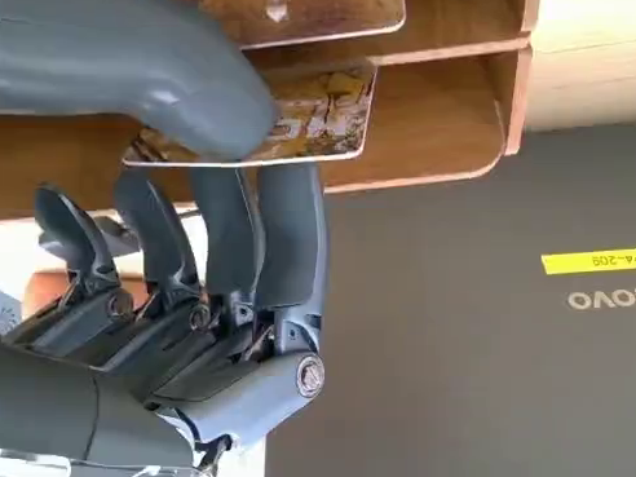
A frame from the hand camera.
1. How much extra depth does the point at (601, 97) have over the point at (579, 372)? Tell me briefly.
7 centimetres.
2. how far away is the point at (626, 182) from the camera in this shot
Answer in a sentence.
It's 32 centimetres away.
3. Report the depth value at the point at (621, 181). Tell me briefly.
32 centimetres from the camera.
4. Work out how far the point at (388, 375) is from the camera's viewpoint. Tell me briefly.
Close to 27 centimetres.
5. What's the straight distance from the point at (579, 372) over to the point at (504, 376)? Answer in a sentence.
I get 3 centimetres.
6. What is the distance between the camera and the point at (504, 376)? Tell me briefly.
Depth: 26 centimetres.
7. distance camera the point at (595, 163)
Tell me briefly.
33 centimetres from the camera.
